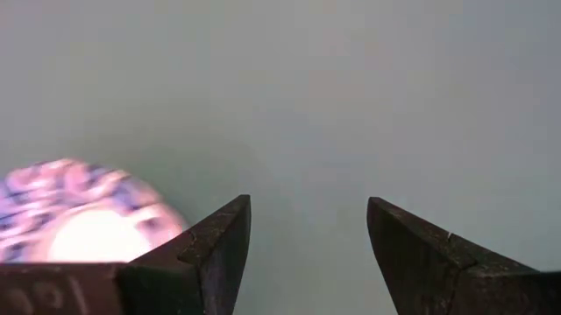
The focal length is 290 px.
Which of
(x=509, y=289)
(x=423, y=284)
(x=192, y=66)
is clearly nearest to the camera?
(x=509, y=289)

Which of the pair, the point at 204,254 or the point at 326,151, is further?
the point at 326,151

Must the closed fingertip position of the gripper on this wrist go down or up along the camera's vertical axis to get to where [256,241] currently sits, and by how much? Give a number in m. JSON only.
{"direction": "down", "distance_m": 0.030}

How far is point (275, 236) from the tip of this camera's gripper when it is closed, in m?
0.062

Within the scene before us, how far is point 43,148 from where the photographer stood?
201 millimetres

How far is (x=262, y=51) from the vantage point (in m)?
0.164

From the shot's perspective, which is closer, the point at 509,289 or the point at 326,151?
the point at 509,289

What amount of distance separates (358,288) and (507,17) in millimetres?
157

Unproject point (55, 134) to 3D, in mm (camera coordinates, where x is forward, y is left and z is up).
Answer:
(199, 162, 18)

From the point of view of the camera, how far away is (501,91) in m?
0.137

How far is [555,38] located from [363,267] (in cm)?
14.6

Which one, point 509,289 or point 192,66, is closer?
point 509,289

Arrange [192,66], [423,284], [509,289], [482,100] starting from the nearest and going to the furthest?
1. [509,289]
2. [423,284]
3. [482,100]
4. [192,66]

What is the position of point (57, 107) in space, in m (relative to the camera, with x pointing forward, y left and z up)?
(0.198, 0.160, 0.037)

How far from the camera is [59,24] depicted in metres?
0.197

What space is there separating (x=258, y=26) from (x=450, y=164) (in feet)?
0.428

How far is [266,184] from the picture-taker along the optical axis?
0.540ft

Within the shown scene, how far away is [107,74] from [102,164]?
0.061 metres

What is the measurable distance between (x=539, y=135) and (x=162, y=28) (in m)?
0.218

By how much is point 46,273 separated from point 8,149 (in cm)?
24.9

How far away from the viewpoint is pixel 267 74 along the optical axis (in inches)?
6.44

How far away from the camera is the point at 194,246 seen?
0.211 ft

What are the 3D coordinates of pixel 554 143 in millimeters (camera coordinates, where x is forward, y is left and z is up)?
(133, -130, 7)

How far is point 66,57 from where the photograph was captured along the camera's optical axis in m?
0.196

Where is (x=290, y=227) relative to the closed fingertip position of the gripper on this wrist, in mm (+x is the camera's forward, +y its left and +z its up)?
(52, 5, -21)

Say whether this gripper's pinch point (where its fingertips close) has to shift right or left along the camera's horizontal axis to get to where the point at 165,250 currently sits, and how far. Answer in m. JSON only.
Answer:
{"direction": "left", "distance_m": 0.037}

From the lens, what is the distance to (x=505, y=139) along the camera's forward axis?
137mm
